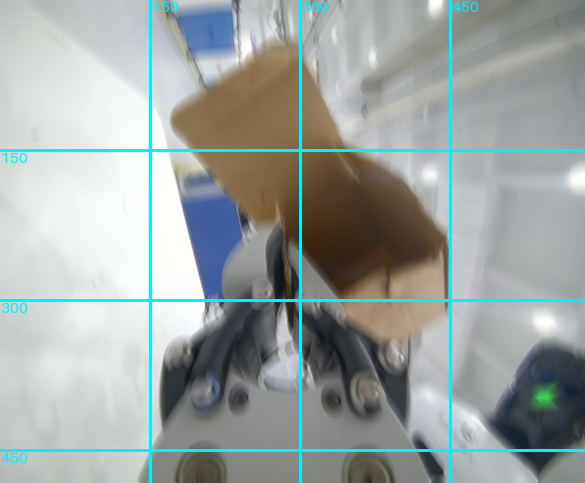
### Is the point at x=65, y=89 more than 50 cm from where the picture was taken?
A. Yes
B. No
B

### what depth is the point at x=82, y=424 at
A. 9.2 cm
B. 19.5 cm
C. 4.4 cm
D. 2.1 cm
B

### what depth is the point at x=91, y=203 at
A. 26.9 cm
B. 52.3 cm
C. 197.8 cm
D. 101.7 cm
A

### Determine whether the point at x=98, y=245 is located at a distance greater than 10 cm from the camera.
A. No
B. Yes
B

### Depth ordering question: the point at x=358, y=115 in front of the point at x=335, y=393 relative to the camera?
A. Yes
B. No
B

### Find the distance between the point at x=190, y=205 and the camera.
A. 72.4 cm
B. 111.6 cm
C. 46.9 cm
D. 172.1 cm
B

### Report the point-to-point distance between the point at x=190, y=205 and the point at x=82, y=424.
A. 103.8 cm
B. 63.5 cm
A

